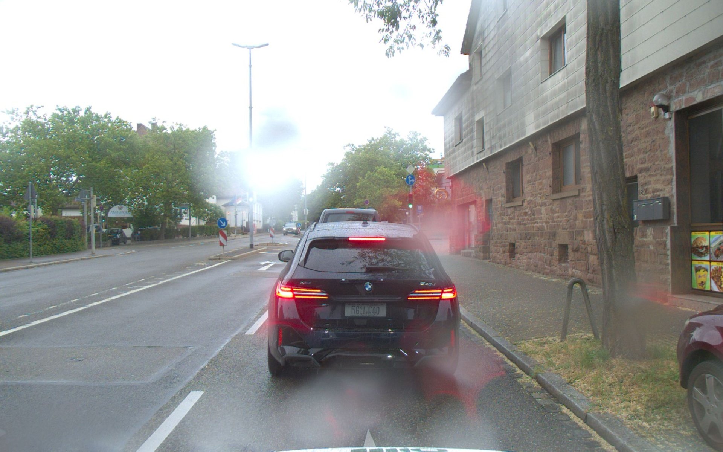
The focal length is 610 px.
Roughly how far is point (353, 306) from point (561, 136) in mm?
10893

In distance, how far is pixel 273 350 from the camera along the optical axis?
527 centimetres

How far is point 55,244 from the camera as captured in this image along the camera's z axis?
30.8 m

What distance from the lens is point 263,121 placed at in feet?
104

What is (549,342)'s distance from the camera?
7.21 meters

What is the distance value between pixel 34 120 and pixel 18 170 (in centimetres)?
494

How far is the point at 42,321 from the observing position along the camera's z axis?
916cm

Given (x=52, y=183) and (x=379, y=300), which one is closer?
(x=379, y=300)

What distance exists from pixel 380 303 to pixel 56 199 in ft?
171

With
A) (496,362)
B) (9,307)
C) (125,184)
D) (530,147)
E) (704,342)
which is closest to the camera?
(704,342)

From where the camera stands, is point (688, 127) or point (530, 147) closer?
point (688, 127)

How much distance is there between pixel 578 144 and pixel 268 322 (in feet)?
36.0

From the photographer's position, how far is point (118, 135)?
55758 mm

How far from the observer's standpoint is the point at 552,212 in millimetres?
15324

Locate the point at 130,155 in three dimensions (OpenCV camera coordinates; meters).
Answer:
(-22.48, -6.07, 57.64)

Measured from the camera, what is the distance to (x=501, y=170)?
19.6 m

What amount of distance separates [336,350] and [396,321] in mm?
570

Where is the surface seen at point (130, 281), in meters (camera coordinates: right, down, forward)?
(-6.10, 1.44, 15.64)

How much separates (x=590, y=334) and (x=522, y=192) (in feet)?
36.8

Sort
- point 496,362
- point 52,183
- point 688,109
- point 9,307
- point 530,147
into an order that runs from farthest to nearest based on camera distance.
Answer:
point 52,183 → point 530,147 → point 9,307 → point 688,109 → point 496,362

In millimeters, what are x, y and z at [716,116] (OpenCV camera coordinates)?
(5369, -1557, 9365)

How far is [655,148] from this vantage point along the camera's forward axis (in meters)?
10.5
